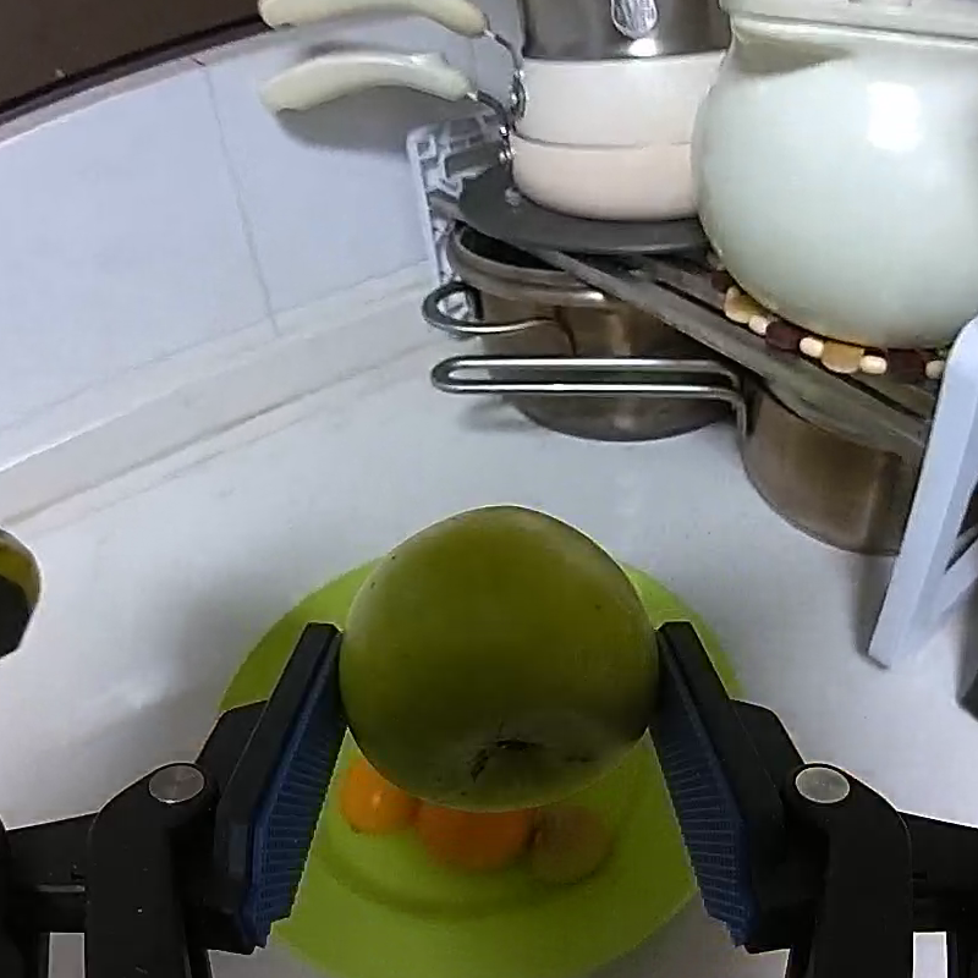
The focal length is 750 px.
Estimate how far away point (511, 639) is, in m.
0.096
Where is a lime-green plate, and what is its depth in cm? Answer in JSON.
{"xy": [379, 917], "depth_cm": 22.8}
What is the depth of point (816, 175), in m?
0.225
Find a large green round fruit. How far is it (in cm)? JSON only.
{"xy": [495, 646], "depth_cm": 9.5}
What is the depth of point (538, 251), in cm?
39.4
